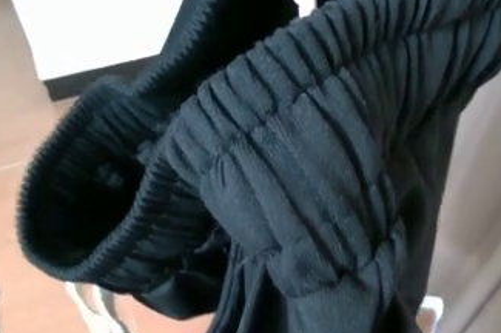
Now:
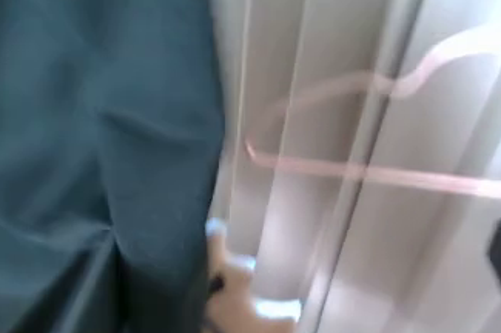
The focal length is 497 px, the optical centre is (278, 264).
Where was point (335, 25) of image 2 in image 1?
out of view
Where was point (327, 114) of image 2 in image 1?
out of view
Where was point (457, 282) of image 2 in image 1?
out of view
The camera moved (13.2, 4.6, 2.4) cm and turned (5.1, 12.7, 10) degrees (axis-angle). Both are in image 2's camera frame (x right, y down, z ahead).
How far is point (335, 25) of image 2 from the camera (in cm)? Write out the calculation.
Match in image 1: out of view, so can't triangulate
Depth ≈ 81.0 cm
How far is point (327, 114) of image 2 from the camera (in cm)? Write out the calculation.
Match in image 1: out of view, so can't triangulate
Depth ≈ 94.0 cm
